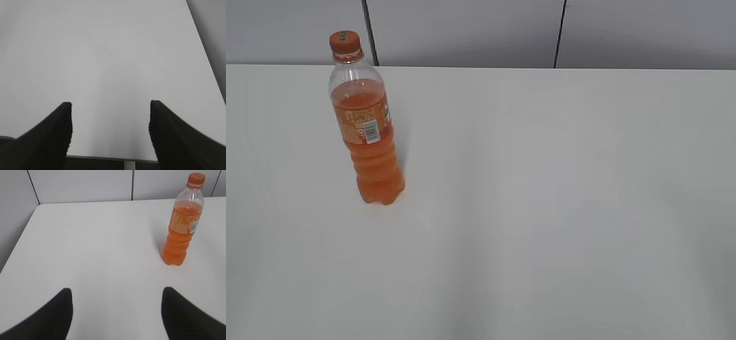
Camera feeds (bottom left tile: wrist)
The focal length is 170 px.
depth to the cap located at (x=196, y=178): 33.5 centimetres
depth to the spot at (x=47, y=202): 73.5 centimetres
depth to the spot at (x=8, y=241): 55.4 centimetres
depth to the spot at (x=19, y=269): 47.5 centimetres
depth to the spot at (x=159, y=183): 71.4 centimetres
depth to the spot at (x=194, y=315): 8.5 centimetres
